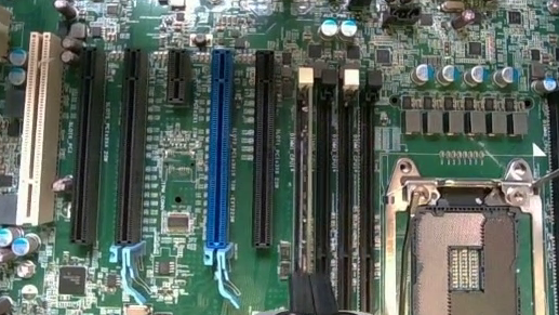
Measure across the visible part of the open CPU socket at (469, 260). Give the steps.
Real size ≈ 7.7 cm
Edges: (385, 260), (544, 260)
Size in the image = 544 − 385 = 159 px
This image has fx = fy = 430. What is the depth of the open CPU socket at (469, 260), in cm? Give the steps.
Depth = focal length × real size ÷ size in the image = 430 × 7.7 ÷ 159 = 20.8 cm
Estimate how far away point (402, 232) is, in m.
0.20
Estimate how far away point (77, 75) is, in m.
0.20
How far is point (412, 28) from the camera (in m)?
0.21
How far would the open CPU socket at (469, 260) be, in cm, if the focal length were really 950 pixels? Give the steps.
Depth = focal length × real size ÷ size in the image = 950 × 7.7 ÷ 159 = 46.0 cm
